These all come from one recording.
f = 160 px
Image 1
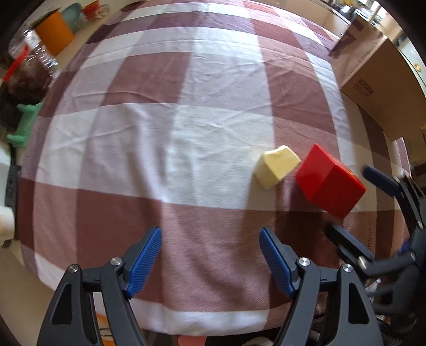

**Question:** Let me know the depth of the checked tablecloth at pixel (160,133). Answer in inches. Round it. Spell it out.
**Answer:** six inches

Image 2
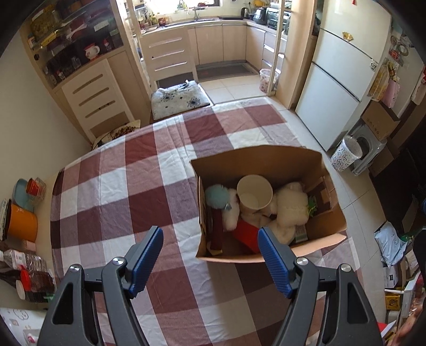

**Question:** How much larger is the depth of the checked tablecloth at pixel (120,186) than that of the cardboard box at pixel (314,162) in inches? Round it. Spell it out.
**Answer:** six inches

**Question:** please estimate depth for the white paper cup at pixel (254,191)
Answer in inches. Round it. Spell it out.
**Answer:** twelve inches

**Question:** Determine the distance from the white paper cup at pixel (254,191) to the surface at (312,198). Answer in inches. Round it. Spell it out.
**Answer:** five inches

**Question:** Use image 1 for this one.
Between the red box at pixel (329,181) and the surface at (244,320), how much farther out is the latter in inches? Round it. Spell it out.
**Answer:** one inch

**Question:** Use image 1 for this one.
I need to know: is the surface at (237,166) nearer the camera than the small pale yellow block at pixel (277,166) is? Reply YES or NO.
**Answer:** NO

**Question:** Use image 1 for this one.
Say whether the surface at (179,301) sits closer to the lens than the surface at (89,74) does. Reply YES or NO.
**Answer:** YES

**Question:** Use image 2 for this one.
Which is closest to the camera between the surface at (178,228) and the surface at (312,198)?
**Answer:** the surface at (312,198)

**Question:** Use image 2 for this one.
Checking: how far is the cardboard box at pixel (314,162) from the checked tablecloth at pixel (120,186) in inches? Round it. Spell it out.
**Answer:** nineteen inches

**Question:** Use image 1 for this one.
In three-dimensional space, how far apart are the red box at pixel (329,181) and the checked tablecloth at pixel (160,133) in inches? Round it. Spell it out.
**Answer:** six inches

